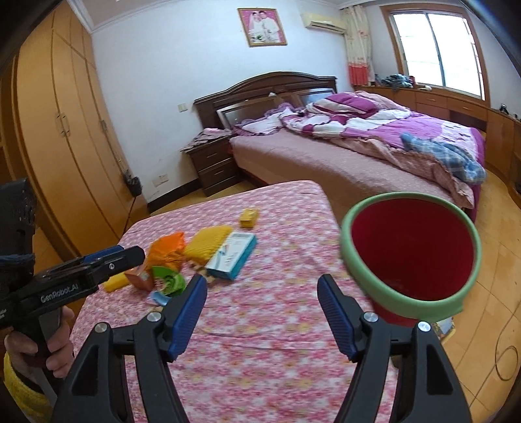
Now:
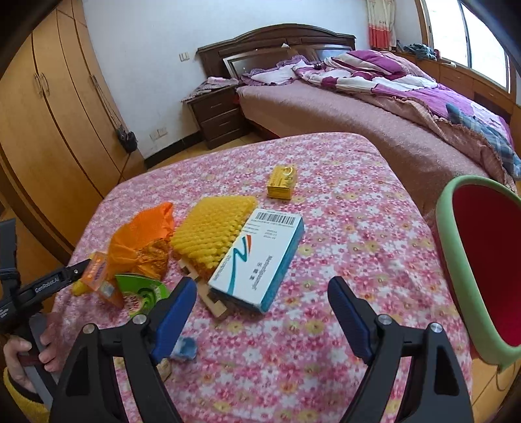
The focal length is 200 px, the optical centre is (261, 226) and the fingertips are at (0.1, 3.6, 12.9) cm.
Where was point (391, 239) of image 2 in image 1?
[308, 242]
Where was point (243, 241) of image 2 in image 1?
[224, 247]
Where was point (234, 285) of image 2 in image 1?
[218, 266]
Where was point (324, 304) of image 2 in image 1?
[264, 274]
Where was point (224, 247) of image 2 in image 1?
[214, 250]
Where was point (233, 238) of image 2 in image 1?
[219, 246]
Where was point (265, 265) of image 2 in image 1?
[233, 256]
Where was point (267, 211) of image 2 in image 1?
[237, 233]
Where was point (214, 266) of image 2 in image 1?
[208, 258]
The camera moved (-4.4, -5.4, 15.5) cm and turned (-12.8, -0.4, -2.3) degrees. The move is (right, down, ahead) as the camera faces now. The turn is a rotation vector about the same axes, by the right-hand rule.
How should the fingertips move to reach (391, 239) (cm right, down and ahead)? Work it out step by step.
Same point in image 1: (308, 242)
Lens distortion: too large to triangulate
Depth ~ 15.7 cm
Right of the camera ~ 12.1 cm
Down from the camera ~ 1.2 cm
From the fingertips = (right, down, depth) - fingertips = (12.1, 1.2, 15.7) - (0.1, 3.6, 12.9) = (12.0, -2.4, 2.8) cm
Would the fingertips close on that exact spot? no
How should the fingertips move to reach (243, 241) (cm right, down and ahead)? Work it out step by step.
Same point in image 1: (224, 247)
Lens distortion: small
With the camera's turn undone = (224, 247) rotated by (12.8, 0.4, 2.3) degrees = (225, 201)
Disparity in y = 201 - 241 = -40 px
Pixels from centre = 201 - 226 = -25 px
Depth = (focal length * move down - pixels from centre * move ahead) / disparity = (200 * (-5.4) - (-25) * 15.5) / (-40) = (-1080 - (-387.5)) / (-40) = -692.5 / (-40) = 17.3 cm
Right of the camera = (x - centre x) * depth / focal length = (243 - 261) * 17.3 / 200 = -1.6 cm
Down from the camera = (y - centre y) * depth / focal length = (241 - 226) * 17.3 / 200 = 1.3 cm
From the fingertips = (right, down, depth) - fingertips = (-1.6, 1.3, 17.3) - (0.1, 3.6, 12.9) = (-1.7, -2.3, 4.4) cm
Would the fingertips close on that exact spot? no
